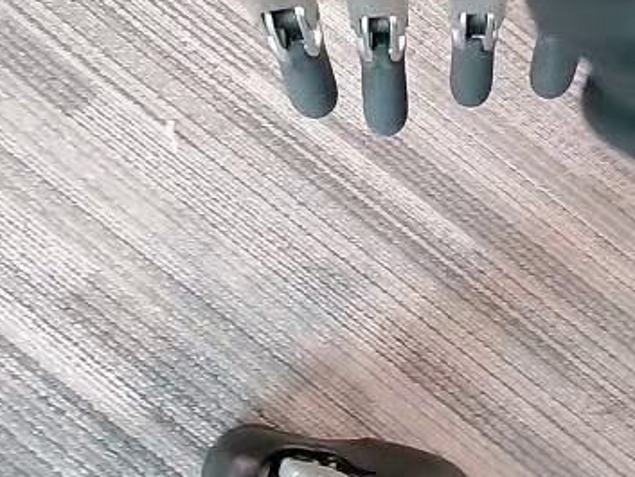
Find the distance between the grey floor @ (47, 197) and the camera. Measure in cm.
about 44.6 cm

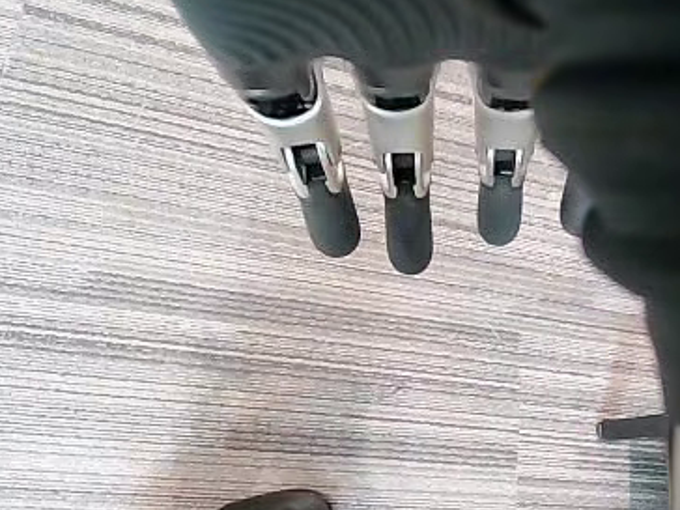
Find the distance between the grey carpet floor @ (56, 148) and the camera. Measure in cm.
about 59.7 cm

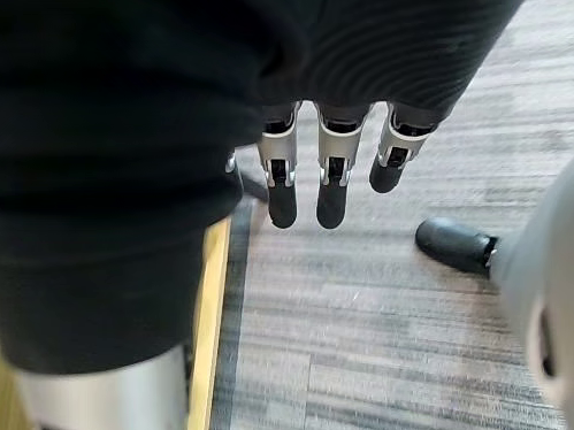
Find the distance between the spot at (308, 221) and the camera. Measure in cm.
about 62.4 cm

